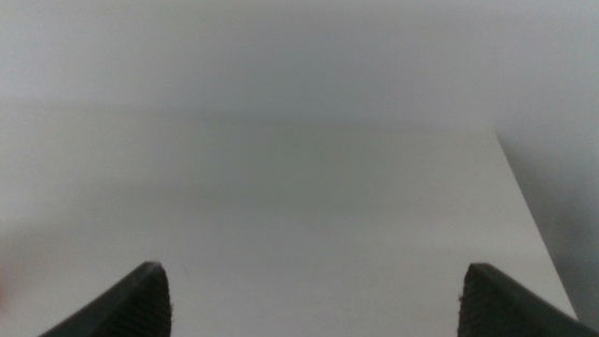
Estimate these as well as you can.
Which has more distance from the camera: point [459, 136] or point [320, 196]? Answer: Point [459, 136].
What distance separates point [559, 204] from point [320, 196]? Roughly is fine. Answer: 15 in.
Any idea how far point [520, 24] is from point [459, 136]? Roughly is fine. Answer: 6 in.
